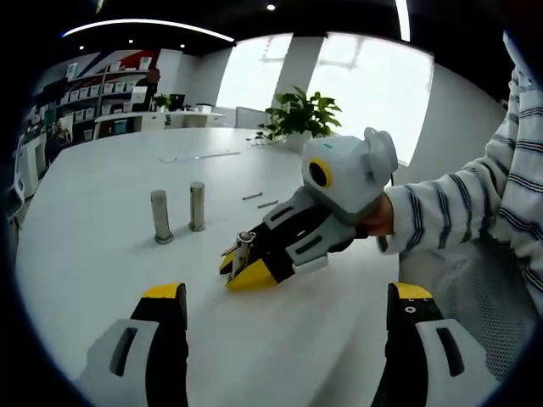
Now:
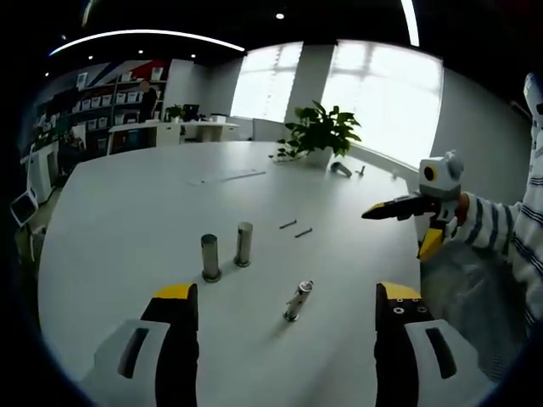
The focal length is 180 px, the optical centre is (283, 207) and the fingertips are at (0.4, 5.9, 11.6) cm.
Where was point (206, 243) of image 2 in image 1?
[155, 200]
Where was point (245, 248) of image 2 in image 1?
[198, 210]
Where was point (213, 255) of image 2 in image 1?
[163, 215]
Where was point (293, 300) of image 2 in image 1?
[230, 252]
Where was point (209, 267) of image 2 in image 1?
[160, 228]
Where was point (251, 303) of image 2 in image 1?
[197, 264]
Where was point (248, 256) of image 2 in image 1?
[202, 220]
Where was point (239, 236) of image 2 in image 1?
[191, 197]
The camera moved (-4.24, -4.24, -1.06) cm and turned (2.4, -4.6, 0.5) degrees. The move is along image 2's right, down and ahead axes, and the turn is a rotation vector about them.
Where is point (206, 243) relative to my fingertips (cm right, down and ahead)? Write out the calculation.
In image 1: (155, 200)
Lens distortion: too large to triangulate
Depth by eye ≈ 18.3 cm
Right of the camera ≈ -8.5 cm
Down from the camera ≈ 4.0 cm
Offset = (right, down, depth) − fingertips = (-8.5, 4.0, 18.3) − (0.4, 5.9, 11.6) = (-8.9, -1.9, 6.7) cm
Between the fingers? no
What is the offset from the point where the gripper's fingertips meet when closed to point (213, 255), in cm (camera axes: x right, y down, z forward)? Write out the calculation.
In image 1: (163, 215)
Lens distortion: too large to triangulate
Depth by eye ≈ 19.5 cm
Right of the camera ≈ -8.2 cm
Down from the camera ≈ 5.7 cm
Offset = (right, down, depth) − fingertips = (-8.2, 5.7, 19.5) − (0.4, 5.9, 11.6) = (-8.6, -0.2, 7.9) cm
Between the fingers? no
